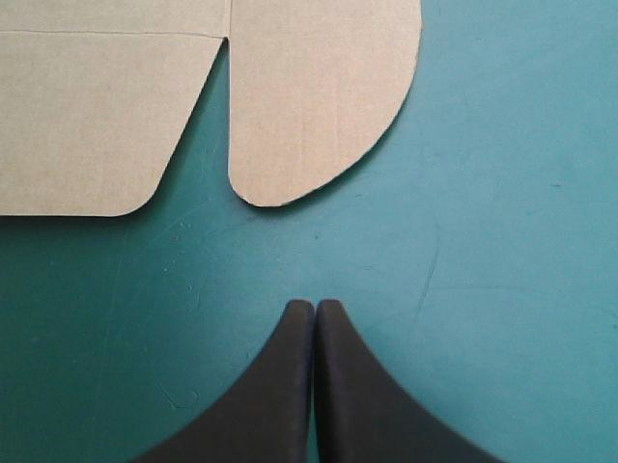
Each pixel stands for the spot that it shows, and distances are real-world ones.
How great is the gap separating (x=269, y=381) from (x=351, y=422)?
0.058 feet

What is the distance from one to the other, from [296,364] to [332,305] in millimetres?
28

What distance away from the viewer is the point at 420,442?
0.064 metres

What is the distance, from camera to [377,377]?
83mm

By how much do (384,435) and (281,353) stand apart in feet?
0.098

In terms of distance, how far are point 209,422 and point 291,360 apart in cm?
2.3

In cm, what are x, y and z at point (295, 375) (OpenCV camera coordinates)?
(-0.2, 2.9, 8.4)

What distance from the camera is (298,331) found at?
99 millimetres

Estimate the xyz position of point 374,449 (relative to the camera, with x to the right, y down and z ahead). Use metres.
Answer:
(0.008, 0.031, 0.062)

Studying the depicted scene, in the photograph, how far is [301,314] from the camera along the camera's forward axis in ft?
0.352

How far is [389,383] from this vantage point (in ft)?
0.269

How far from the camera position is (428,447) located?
6.3 centimetres

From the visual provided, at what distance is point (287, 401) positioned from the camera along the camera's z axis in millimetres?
75

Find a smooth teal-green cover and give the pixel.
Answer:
(483,193)

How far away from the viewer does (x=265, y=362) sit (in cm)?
8.8
